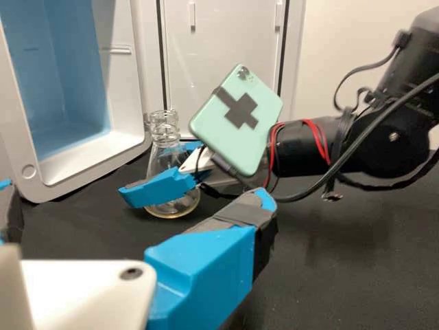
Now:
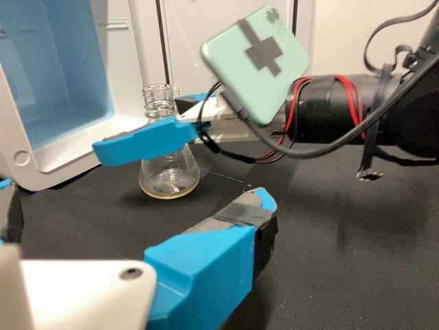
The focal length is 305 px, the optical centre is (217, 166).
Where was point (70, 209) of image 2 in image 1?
[73, 220]
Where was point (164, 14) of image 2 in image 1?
[164, 43]
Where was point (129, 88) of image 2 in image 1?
[128, 107]
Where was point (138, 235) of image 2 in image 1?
[140, 246]
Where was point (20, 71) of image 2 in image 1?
[21, 86]
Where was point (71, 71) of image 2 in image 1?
[70, 88]
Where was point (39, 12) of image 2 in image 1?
[43, 32]
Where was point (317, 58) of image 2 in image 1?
[301, 87]
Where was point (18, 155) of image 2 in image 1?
[25, 169]
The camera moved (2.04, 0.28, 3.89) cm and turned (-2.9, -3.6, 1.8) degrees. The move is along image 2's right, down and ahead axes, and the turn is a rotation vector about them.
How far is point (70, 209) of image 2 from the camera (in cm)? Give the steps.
Match in image 1: (73, 220)
Lens distortion: small
With the camera's turn undone = (73, 220) rotated by (2.9, 3.6, -1.8) degrees = (98, 207)
Parallax in x = 98 - 70 = 28 px
Pixels from centre = 98 - 217 = -119 px
Depth = (focal length · move right - pixels from centre · move ahead) / parallax = (305 · 2.04 - (-119) · 3.89) / 28 = (622.2 - (-462.91)) / 28 = 1085.11 / 28 = 38.8 cm
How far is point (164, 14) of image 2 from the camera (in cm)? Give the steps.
Match in image 1: (164, 43)
Lens distortion: small
With the camera's turn undone = (164, 43) rotated by (2.9, 3.6, -1.8) degrees = (179, 27)
Parallax in x = 179 - 164 = 15 px
Pixels from centre = 179 - 217 = -38 px
Depth = (focal length · move right - pixels from centre · move ahead) / parallax = (305 · 2.04 - (-38) · 3.89) / 15 = (622.2 - (-147.82)) / 15 = 770.02 / 15 = 51.3 cm
